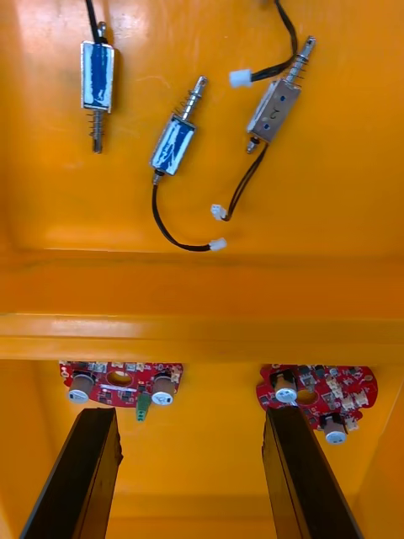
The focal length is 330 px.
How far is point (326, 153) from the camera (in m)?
0.194
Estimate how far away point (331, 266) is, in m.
0.215
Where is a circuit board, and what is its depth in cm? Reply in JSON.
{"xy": [317, 392], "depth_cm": 26.0}
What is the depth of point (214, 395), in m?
0.273
